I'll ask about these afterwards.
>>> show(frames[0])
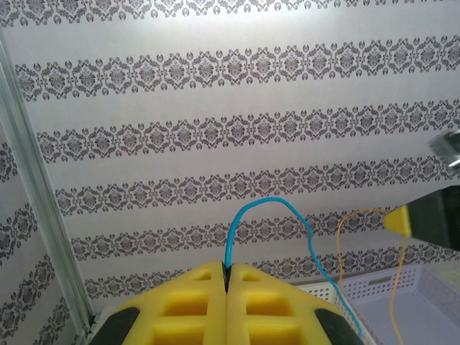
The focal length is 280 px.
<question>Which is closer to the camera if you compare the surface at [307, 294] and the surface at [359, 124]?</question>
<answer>The surface at [307, 294] sits closer.</answer>
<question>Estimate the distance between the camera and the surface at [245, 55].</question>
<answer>About 22.6 inches from the camera.</answer>
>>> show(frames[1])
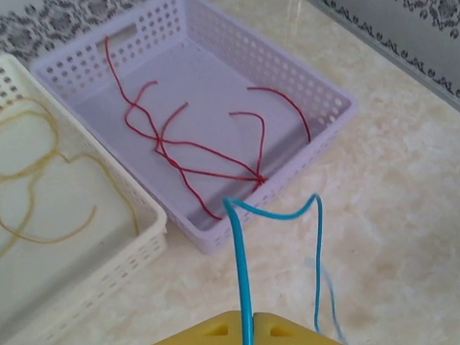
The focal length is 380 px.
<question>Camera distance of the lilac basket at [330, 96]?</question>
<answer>The camera is 18.5 inches from the lilac basket at [330, 96].</answer>
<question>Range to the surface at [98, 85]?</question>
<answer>The surface at [98, 85] sits about 22.3 inches away.</answer>
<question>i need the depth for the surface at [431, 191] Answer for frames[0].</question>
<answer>The surface at [431, 191] sits about 28.7 inches away.</answer>
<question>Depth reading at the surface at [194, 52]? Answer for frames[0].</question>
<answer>Around 22.3 inches.</answer>
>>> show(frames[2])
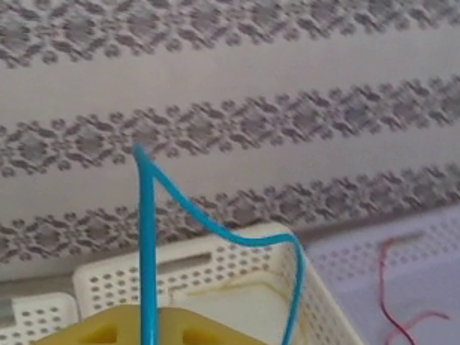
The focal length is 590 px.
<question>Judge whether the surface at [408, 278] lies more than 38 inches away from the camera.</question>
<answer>No</answer>
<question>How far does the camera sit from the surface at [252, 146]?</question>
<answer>That's 26.5 inches.</answer>
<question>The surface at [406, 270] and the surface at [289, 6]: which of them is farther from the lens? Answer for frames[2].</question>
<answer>The surface at [406, 270] is more distant.</answer>
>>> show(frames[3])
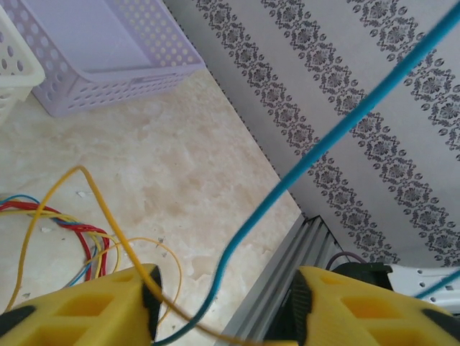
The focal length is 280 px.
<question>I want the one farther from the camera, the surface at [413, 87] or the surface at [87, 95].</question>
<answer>I'd go with the surface at [413, 87].</answer>
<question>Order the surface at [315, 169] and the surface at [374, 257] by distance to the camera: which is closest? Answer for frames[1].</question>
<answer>The surface at [374, 257], by the look of it.</answer>
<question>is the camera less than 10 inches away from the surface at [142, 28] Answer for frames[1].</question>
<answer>No</answer>
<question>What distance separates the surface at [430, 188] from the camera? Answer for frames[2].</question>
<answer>It's 31.6 inches away.</answer>
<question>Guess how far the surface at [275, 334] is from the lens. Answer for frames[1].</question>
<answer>Roughly 3.1 inches from the viewpoint.</answer>
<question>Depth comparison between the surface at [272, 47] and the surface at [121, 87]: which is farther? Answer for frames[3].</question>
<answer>My answer is the surface at [272, 47].</answer>
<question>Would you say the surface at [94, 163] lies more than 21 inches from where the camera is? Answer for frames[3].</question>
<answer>No</answer>
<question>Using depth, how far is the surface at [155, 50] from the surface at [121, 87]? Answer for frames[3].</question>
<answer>The distance is about 7.1 inches.</answer>
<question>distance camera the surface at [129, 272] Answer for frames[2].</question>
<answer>25.9 inches, roughly.</answer>
